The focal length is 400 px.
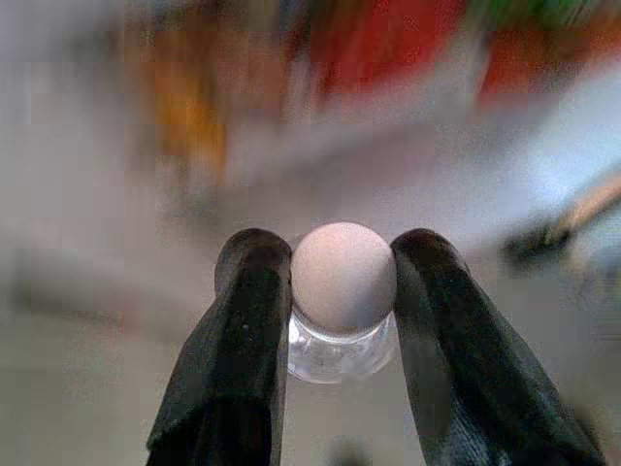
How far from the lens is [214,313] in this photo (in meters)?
0.068

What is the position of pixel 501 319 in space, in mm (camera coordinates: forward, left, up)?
(67, -32, -15)

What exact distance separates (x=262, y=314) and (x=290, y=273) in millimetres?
27

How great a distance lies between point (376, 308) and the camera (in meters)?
0.090

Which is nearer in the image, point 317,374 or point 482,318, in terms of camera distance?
point 482,318

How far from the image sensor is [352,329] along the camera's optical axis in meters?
0.088

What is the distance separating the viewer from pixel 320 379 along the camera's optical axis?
0.111 m

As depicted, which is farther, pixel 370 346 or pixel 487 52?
pixel 487 52

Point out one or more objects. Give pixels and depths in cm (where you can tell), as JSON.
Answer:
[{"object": "small clear bottle", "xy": [340, 351]}, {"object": "rounded white cap", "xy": [343, 276], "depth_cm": 9.4}]

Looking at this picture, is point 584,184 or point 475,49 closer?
point 475,49

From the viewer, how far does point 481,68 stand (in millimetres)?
417

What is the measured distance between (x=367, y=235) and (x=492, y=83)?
0.405 meters

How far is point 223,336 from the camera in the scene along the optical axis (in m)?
0.062

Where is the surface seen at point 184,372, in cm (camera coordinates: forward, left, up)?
(6.1, 2.0, -2.2)

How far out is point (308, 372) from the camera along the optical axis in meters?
0.111

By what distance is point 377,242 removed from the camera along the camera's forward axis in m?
0.098
